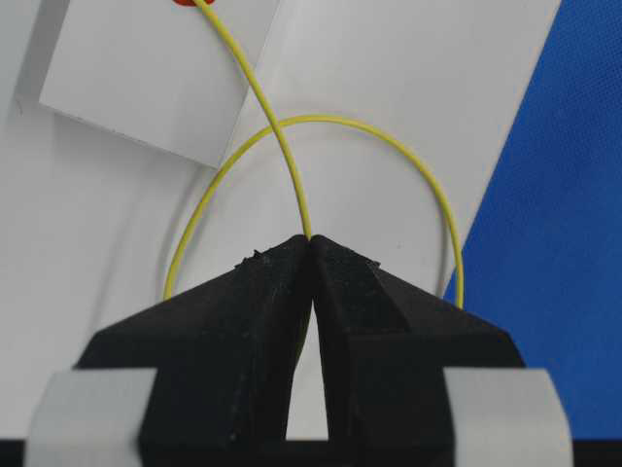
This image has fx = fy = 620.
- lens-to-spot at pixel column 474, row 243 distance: 24 centimeters
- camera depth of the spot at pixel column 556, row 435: 6 centimeters
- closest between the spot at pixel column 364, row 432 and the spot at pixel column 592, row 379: The spot at pixel column 364, row 432
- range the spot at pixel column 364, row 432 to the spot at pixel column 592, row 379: 22 centimeters
